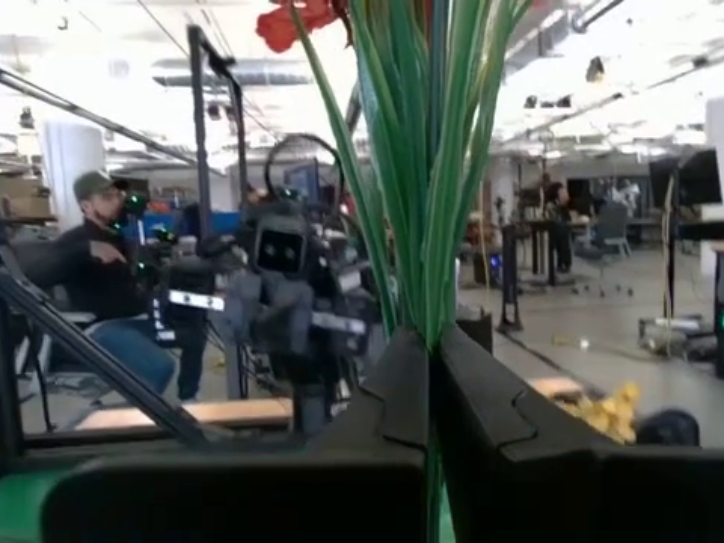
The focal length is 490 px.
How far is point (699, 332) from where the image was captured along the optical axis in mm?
3865

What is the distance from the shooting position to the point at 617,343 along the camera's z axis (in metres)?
4.11

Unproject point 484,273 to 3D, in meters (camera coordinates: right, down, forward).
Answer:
(1.410, 0.026, 5.560)

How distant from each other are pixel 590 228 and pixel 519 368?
2487mm

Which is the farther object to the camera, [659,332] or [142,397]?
[659,332]

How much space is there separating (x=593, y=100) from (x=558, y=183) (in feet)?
3.05

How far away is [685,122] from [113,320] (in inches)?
213.78

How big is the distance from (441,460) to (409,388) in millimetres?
24

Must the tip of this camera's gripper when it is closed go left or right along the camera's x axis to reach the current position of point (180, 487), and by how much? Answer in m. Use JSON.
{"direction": "left", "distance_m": 0.024}

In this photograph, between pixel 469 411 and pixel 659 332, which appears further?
pixel 659 332

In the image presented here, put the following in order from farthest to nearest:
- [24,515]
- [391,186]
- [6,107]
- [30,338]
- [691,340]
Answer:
[6,107] > [691,340] > [30,338] > [24,515] > [391,186]

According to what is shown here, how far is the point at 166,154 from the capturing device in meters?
4.91

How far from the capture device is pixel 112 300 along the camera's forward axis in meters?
2.40

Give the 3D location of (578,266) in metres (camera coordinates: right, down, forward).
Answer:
(2.472, -0.060, 5.503)

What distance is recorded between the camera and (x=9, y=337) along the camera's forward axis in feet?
1.86

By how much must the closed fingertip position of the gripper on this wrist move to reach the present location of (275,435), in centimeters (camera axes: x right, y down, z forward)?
(-12.2, 19.0, 50.9)

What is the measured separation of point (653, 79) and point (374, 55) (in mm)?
5936

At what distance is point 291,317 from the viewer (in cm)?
42.5

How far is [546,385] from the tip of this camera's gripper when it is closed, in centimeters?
71.5

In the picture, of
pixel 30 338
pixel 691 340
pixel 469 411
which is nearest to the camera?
pixel 469 411

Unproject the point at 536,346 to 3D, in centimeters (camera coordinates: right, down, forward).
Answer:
(151.2, 64.7, 419.6)

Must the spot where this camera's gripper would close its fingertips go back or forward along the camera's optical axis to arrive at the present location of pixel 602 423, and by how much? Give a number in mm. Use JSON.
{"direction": "forward", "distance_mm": 432}

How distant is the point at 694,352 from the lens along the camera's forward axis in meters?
3.63

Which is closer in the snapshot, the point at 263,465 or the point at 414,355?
the point at 263,465

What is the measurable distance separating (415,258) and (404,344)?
0.02m

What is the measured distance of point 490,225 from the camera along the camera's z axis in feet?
18.25

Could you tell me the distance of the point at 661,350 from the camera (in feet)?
12.60
